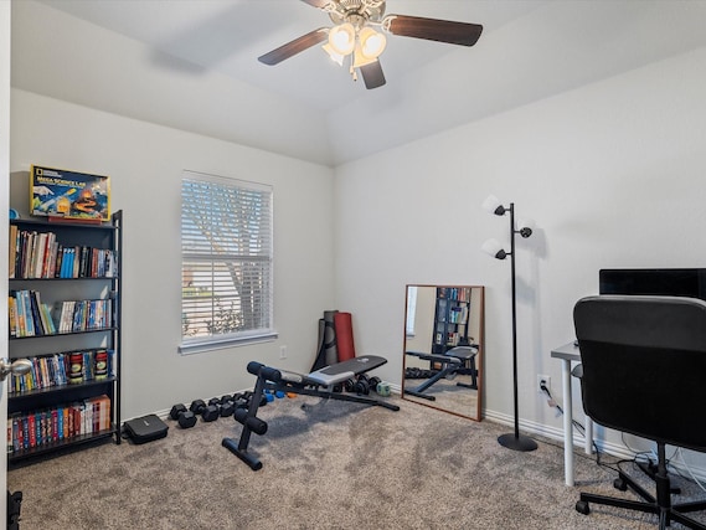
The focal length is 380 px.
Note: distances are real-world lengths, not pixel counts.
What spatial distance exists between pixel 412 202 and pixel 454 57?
4.06 feet

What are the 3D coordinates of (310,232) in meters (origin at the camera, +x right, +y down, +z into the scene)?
(-0.47, -0.35, 4.16)

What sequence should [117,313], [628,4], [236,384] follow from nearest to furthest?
[628,4], [117,313], [236,384]

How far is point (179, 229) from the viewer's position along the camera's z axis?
10.5 ft

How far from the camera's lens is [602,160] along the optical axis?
2.48m

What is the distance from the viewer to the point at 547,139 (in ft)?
8.95

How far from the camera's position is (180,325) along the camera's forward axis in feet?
10.5

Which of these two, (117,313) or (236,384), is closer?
(117,313)

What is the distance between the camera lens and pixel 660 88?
7.45 ft

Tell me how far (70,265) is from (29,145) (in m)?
0.86

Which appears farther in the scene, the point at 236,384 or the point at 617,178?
the point at 236,384

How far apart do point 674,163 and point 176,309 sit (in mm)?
3622

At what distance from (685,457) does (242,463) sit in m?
2.58

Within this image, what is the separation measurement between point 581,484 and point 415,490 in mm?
906

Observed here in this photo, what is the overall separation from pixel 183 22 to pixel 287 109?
1251 mm

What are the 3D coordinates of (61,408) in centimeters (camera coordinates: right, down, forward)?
(-189, 93, 243)

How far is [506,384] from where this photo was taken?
2936 millimetres

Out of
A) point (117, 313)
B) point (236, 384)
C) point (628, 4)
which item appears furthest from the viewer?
point (236, 384)

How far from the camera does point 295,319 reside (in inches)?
158

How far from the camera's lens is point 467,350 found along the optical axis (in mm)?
3134

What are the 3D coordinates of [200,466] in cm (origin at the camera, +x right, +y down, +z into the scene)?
(-92, 121, 227)

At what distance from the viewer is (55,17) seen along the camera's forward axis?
7.34 ft

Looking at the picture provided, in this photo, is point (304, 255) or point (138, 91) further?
point (304, 255)
